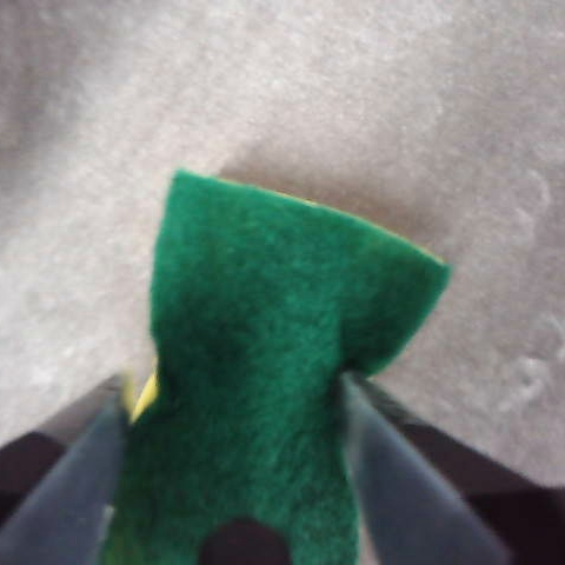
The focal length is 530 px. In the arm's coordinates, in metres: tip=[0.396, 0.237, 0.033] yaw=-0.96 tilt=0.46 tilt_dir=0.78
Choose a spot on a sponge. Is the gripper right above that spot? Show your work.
Sponge: pixel (263, 390)
Going straight down, the gripper lands at: (236, 383)
Offset right in the image ≈ 0.007 m
Offset up in the image ≈ 0.000 m
Image right, in the arm's axes = (cos(yaw), sin(yaw)) = (cos(-0.96), sin(-0.96)) = (0.574, -0.819)
Image up, in the arm's axes = (-sin(yaw), cos(yaw)) = (0.819, 0.574)
Move = offset right × image right + offset up × image up = 0.007 × (0.574, -0.819) + 0.000 × (0.819, 0.574) = (0.004, -0.006) m
Target = tip + move = (0.396, 0.237) + (0.004, -0.006) = (0.400, 0.231) m
Distance to move = √(0.004² + (-0.006)²) = 0.007 m
Lined up (within 0.02 m)? 0.007 < 0.02, so yes
